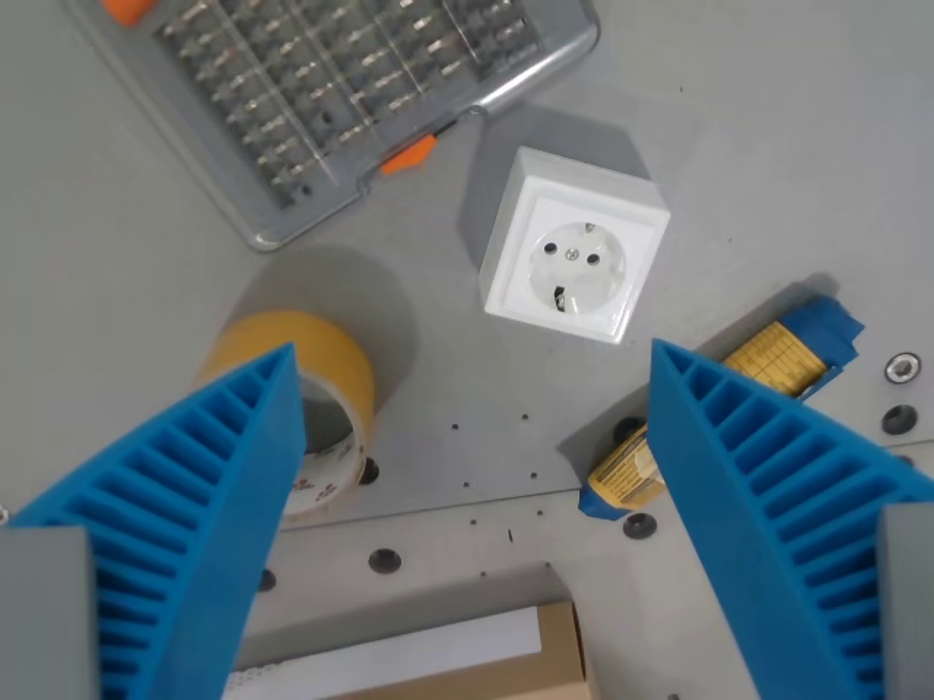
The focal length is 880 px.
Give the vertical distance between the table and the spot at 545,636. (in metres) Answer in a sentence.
It's 0.028m up.

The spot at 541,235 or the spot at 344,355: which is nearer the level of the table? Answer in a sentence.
It's the spot at 344,355.

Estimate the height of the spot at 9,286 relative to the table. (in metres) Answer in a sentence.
It's 0.000m up.

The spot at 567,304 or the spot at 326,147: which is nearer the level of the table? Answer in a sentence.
The spot at 326,147 is lower.

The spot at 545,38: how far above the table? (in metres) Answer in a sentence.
It's 0.015m up.

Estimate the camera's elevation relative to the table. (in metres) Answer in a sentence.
The camera is at 0.383m.

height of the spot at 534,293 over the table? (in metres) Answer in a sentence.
Its height is 0.049m.

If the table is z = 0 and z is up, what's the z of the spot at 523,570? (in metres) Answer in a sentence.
Its height is 0.000m.

